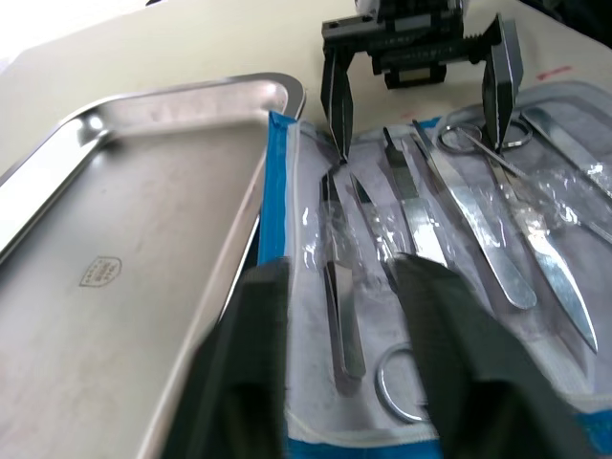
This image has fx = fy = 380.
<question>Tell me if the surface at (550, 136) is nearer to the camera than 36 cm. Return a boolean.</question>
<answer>True</answer>
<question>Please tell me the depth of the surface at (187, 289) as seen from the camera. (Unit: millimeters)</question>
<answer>~193 mm</answer>
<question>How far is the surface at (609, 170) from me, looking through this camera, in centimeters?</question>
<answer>~16.3 cm</answer>
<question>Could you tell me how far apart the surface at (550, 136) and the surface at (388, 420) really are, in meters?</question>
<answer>~0.158 m</answer>
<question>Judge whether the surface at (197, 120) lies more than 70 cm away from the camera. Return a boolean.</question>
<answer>False</answer>
